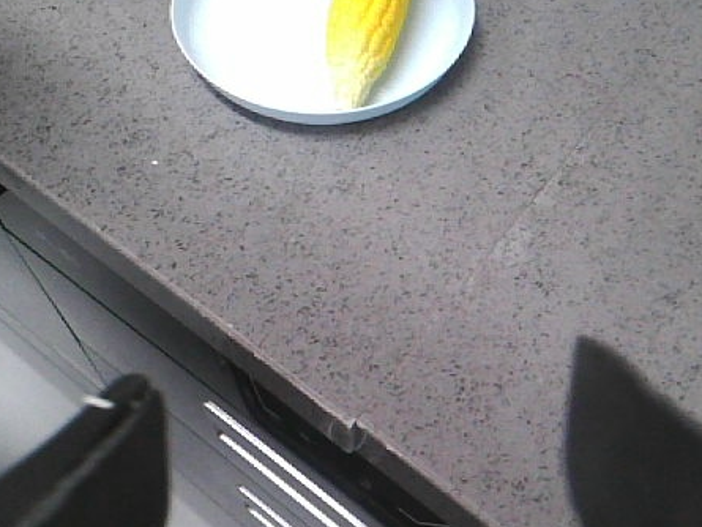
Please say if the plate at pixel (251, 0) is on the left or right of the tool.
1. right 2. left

2.

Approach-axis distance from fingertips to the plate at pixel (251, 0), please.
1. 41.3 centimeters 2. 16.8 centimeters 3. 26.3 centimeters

1.

